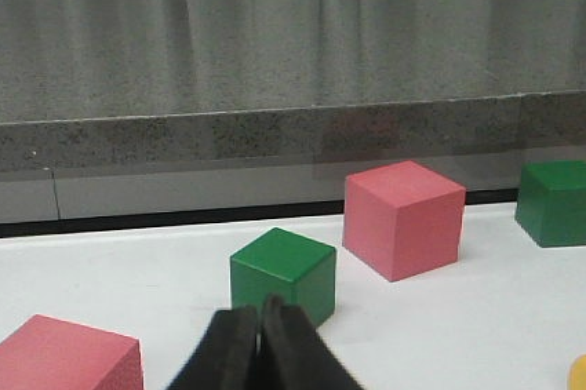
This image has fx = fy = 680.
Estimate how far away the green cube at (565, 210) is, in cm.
51.8
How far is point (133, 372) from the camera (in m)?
0.32
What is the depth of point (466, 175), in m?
0.55
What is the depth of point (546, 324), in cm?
42.2
